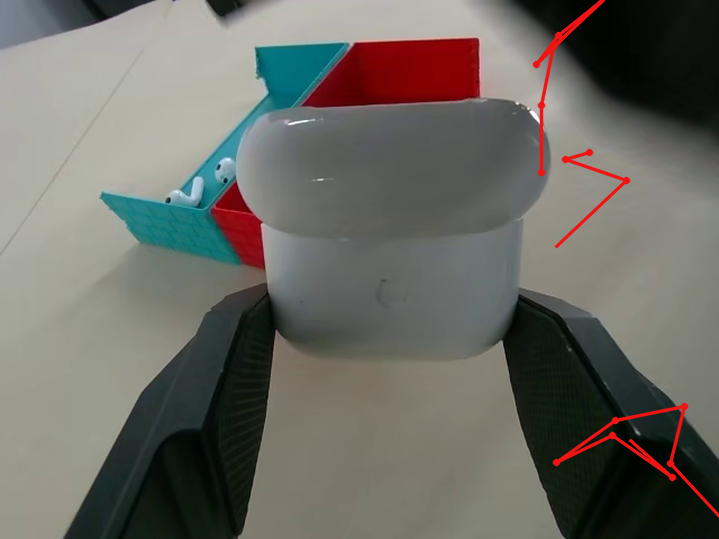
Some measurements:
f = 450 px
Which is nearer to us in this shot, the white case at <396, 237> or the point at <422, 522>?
white case at <396, 237>
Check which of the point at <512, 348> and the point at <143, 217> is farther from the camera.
point at <143, 217>
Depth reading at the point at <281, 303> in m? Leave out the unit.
0.090
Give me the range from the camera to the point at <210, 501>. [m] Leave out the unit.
0.064
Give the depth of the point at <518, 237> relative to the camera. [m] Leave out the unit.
0.084
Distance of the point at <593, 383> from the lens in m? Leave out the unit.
0.063
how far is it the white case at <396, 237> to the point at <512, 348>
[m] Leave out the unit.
0.035
